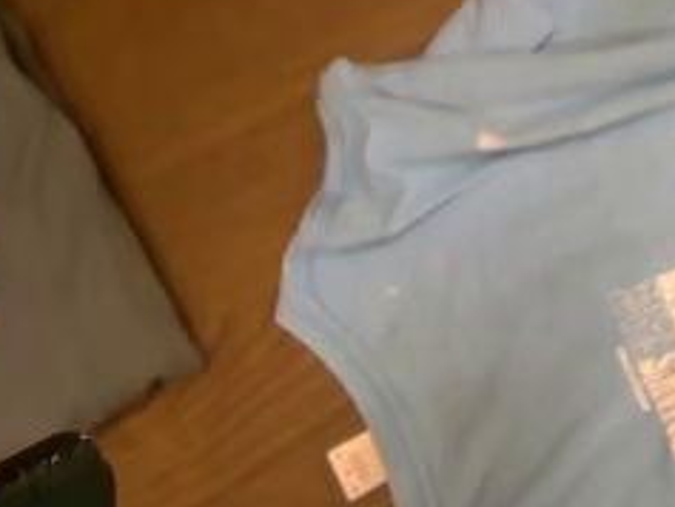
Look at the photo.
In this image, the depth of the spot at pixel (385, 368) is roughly 49.2 cm.
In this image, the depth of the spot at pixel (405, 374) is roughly 48.9 cm.
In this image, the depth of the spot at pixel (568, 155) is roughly 48.0 cm.
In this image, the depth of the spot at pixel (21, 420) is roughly 48.3 cm.
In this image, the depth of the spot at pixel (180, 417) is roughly 51.8 cm.
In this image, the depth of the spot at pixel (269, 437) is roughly 50.4 cm.
